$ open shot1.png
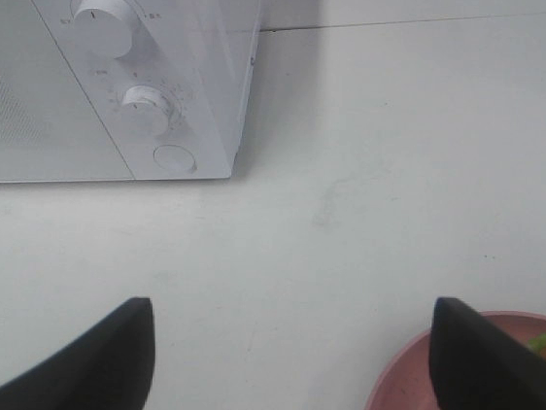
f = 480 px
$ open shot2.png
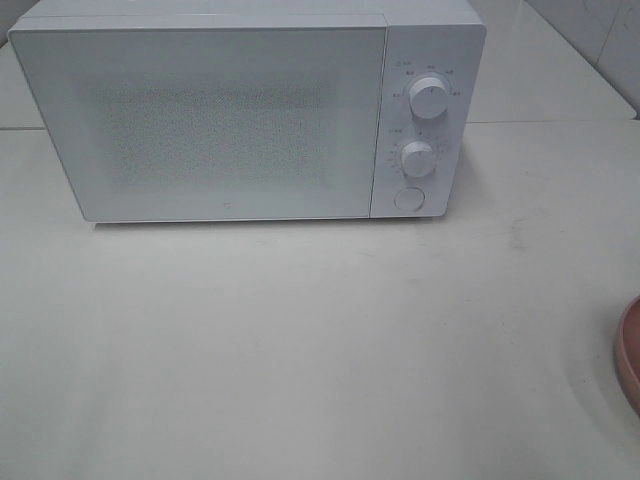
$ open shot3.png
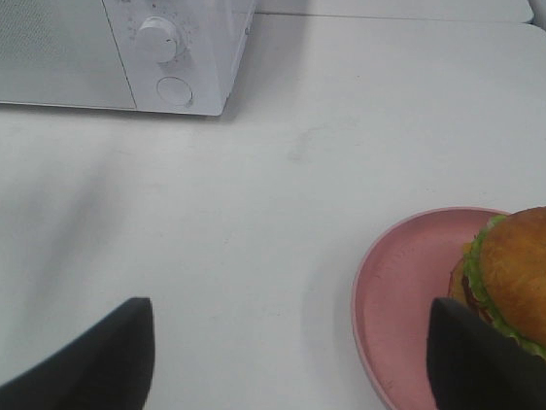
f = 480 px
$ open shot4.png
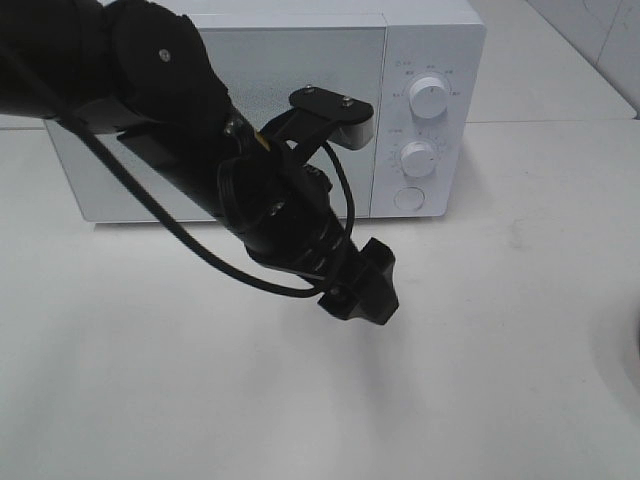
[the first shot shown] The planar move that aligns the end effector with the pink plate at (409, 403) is 8 centimetres to the right and 16 centimetres down.
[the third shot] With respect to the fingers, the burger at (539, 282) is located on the right.
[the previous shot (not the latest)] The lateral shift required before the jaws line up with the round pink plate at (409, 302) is 10 centimetres to the right.
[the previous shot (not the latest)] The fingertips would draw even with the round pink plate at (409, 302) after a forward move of 23 centimetres.
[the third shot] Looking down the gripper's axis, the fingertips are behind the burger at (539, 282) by 19 centimetres.
